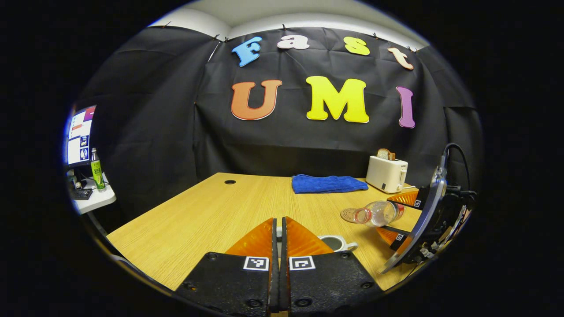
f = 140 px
between pixel <209, 199> and pixel <329, 145> which is further from camera
Answer in a sentence. Pixel <329, 145> is farther.
What depth would a depth sensor at the camera report for pixel <261, 190>? Tell me briefly. About 0.533 m.
Based on this photo, what's the distance between pixel <296, 188> and pixel <261, 190>? Answer in a sentence. That's roughly 0.138 m.
What's the range from the camera to pixel <377, 82>? Tell me briefly. About 0.555 m.
From this vantage point, how far off is pixel <307, 244>? Tell me briefly. Roughly 0.092 m from the viewpoint.
What's the depth to pixel <296, 188>? Answer in a sentence. The camera is 0.539 m from pixel <296, 188>.
